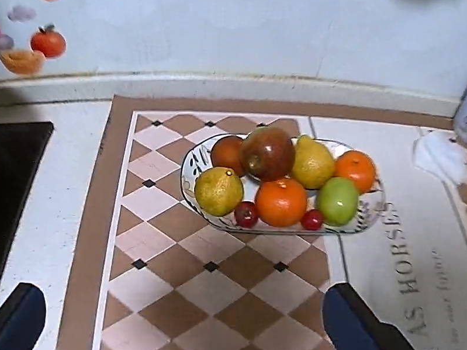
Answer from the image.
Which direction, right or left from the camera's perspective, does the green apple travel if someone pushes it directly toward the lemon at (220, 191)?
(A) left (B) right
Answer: (A) left
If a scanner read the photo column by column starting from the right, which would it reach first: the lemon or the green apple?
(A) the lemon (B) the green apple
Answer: (B) the green apple
